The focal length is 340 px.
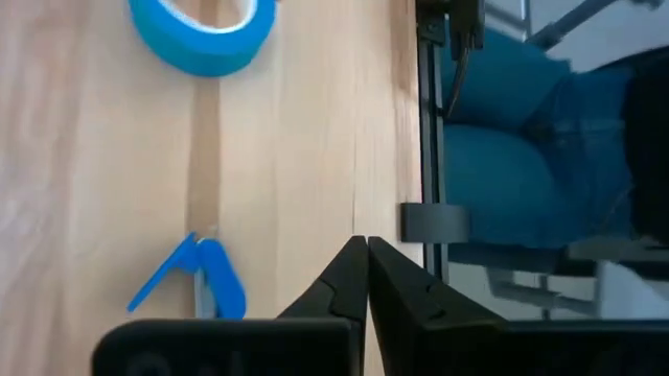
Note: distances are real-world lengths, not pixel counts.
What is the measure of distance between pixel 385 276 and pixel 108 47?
0.509ft

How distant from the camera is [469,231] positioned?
0.239 meters

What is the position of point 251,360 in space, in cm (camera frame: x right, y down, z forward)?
(-0.9, 1.8, 3.6)

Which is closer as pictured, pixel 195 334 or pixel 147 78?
pixel 195 334

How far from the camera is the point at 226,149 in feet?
0.550

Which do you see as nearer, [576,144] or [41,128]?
[41,128]

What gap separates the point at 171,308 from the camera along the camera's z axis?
5.87 inches

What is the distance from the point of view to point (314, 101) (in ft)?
0.636

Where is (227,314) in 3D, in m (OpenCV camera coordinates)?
(-0.047, 0.053, 0.145)

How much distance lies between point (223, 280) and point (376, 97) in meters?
0.142

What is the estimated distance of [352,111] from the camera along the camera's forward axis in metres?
0.206

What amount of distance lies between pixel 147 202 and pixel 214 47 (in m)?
0.074

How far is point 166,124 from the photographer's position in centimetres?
15.6

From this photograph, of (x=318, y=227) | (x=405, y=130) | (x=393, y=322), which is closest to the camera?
(x=393, y=322)

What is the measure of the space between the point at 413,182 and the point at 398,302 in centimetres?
16.0

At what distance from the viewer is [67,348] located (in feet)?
0.429

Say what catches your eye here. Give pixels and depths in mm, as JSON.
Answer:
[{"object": "blue V-shaped staple remover", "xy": [221, 274], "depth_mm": 145}]

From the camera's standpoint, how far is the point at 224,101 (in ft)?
0.556
